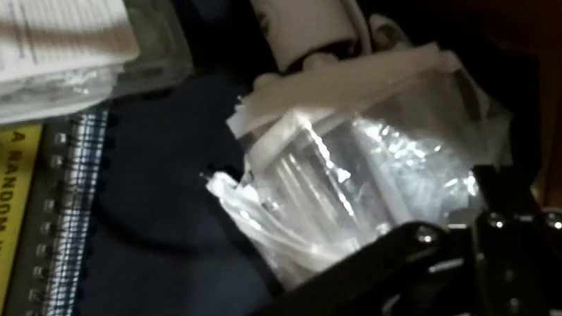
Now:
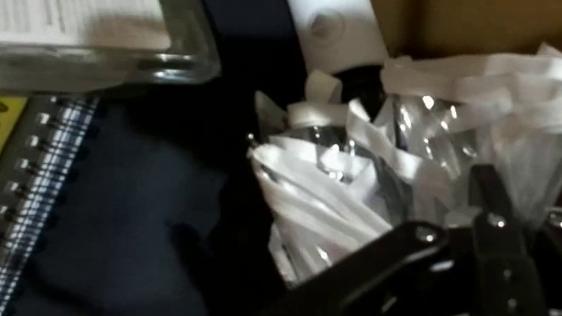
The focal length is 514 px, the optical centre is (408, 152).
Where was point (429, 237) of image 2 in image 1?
on the gripper
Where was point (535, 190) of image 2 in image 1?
moved
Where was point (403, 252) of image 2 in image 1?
on the gripper
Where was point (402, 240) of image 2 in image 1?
on the gripper
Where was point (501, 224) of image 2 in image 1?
on the gripper
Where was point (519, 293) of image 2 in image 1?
on the gripper
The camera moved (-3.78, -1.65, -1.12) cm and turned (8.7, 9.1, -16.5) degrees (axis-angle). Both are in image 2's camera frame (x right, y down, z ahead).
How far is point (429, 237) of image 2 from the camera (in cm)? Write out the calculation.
Match in image 1: it moves with the camera, so can't triangulate
Estimated depth ≈ 11.9 cm
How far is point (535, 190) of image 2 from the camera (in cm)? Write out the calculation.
Match in image 1: it moved, so can't triangulate
Estimated depth ≈ 14.9 cm
